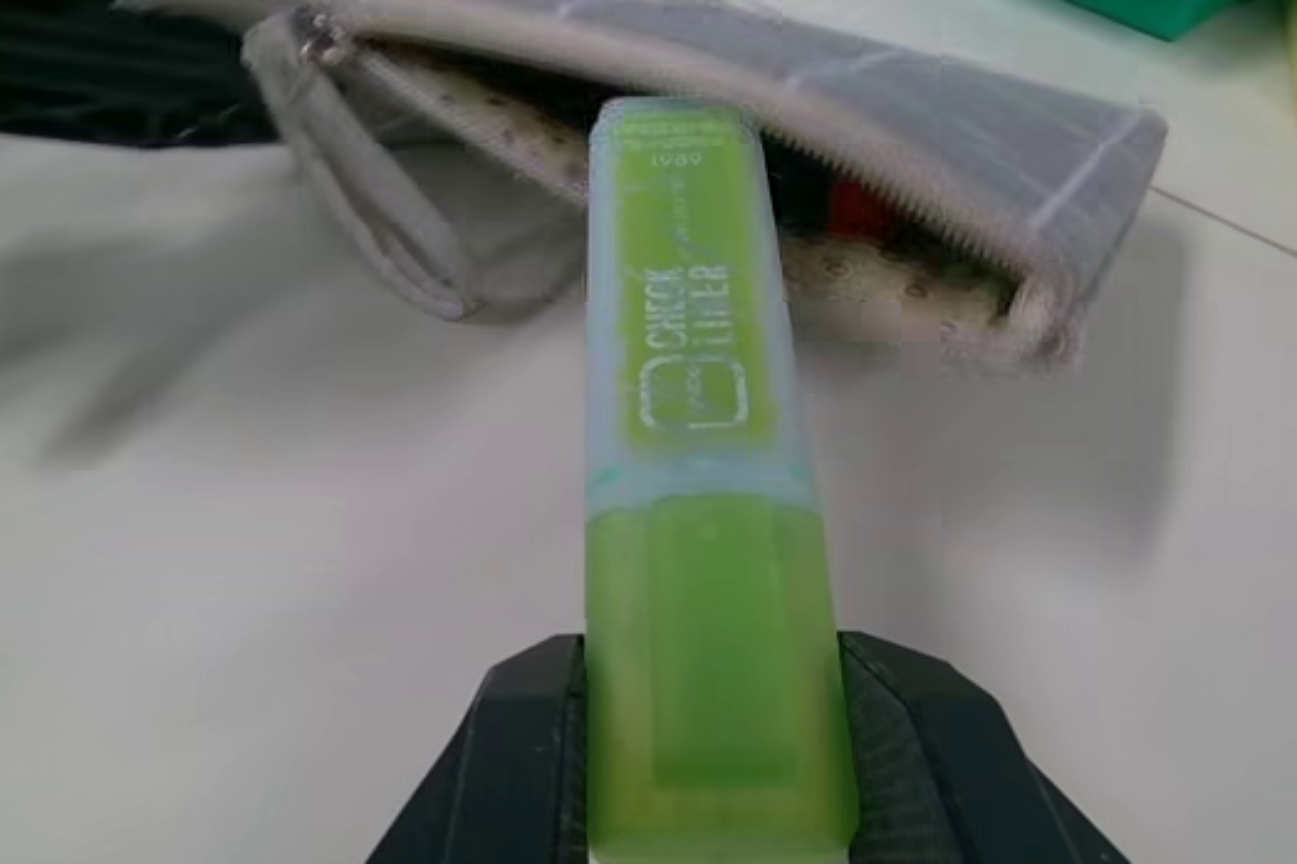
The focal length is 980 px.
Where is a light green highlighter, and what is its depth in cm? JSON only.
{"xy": [704, 454], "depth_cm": 10.2}
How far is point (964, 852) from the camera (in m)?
0.06
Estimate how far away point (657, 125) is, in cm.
14.1
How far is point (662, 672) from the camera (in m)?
0.09
